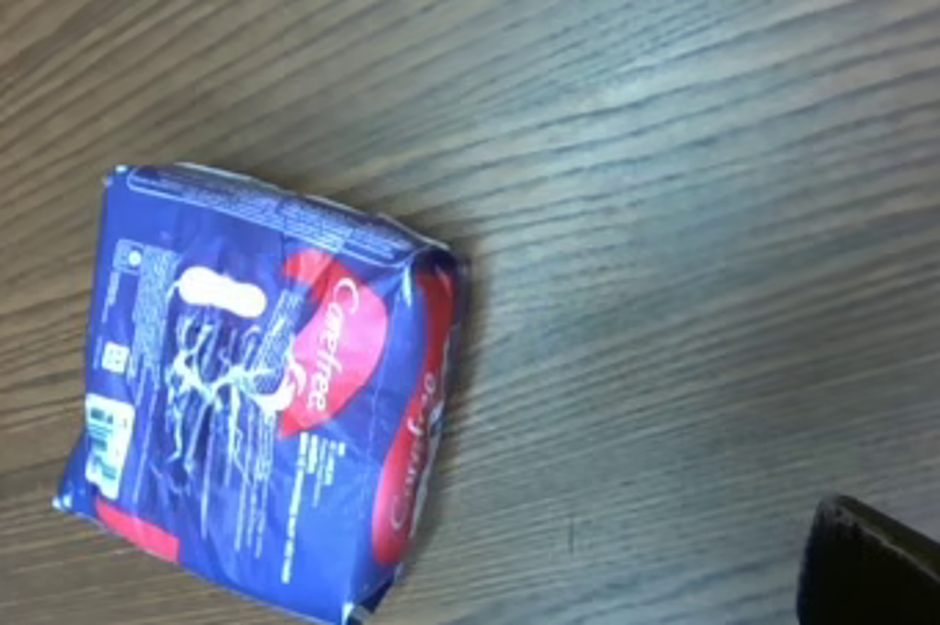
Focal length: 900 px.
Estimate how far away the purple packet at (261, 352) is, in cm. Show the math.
Physical size ≈ 12.6 cm
Opposite edges: (205, 577), (300, 197)
Apparent size = sqrt((300 - 205)^2 + (577 - 197)^2) = 392 px
Distance = focal length * physical size / apparent size = 900 * 12.6 / 392 = 28.9 cm
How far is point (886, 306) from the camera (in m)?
0.273
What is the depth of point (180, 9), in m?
0.355
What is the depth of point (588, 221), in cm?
30.3
